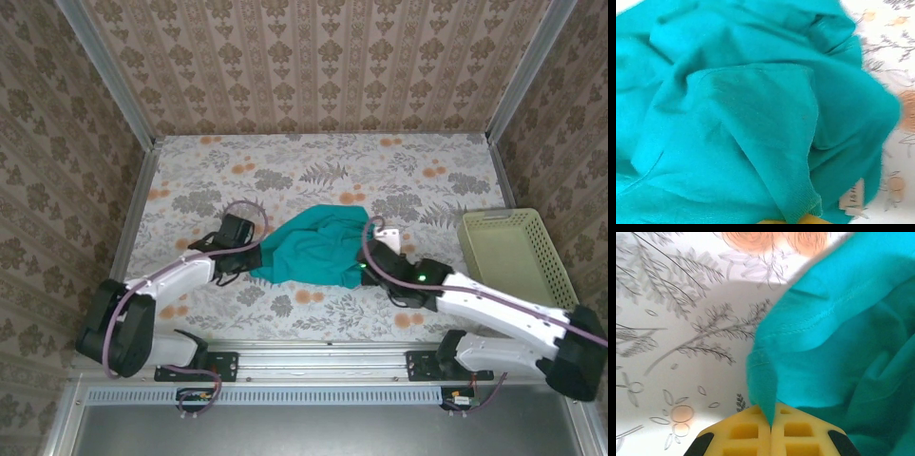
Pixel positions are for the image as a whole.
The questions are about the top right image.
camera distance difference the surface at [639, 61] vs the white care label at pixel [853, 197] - 4 centimeters
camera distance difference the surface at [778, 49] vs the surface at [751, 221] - 10 centimeters
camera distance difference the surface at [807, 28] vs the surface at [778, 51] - 4 centimeters
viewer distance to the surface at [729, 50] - 20 centimeters
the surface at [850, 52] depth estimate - 22 centimeters
